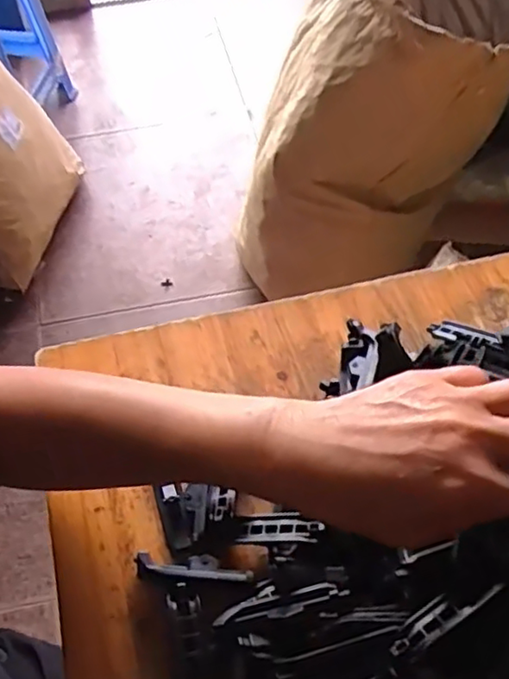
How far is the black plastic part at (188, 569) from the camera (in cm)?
36.7
